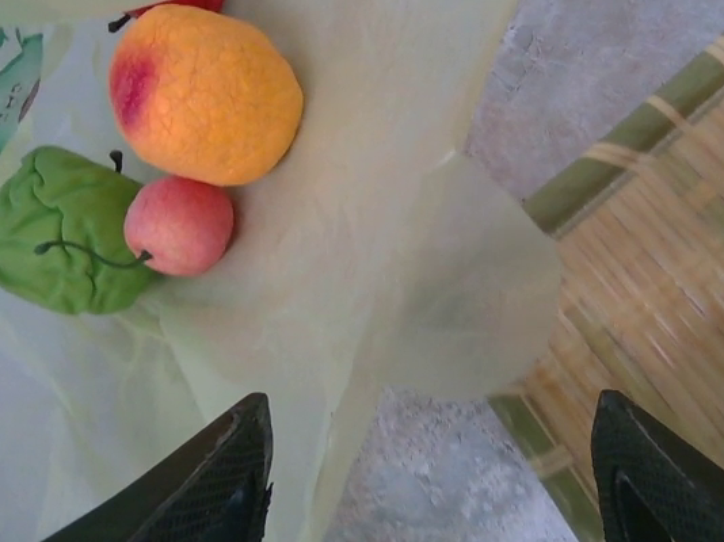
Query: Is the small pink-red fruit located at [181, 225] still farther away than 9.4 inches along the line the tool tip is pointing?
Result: no
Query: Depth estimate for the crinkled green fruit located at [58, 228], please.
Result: ~8.0 inches
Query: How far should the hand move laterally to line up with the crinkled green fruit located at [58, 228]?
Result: left by 5.7 inches
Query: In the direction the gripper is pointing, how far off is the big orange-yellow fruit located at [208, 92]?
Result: ~4.0 inches
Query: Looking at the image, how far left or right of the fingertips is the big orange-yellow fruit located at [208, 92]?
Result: left by 2.9 inches
